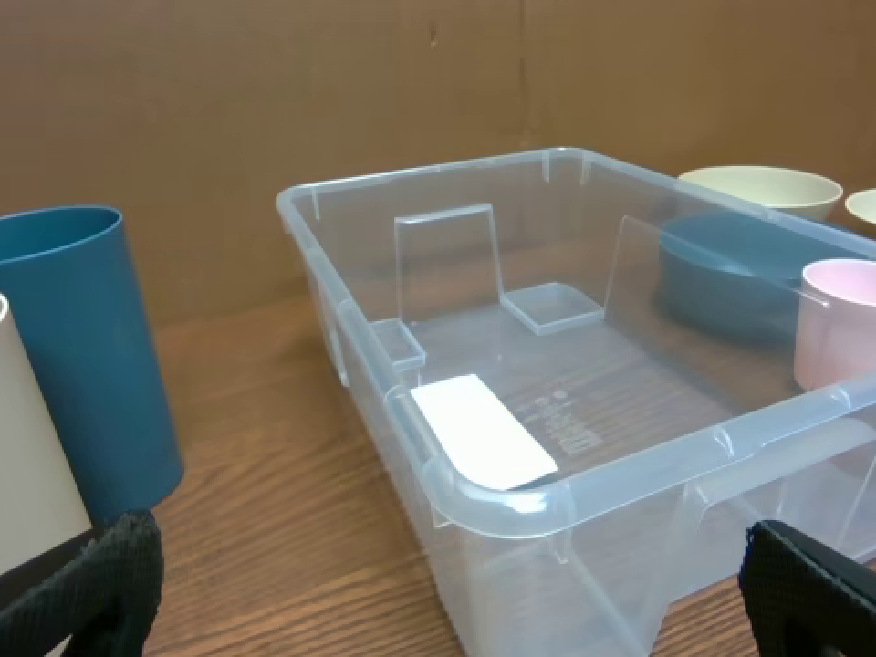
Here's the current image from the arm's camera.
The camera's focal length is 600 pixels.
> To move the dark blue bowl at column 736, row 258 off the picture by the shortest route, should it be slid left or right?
Right
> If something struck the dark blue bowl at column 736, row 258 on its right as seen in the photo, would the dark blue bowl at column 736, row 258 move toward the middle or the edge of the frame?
The middle
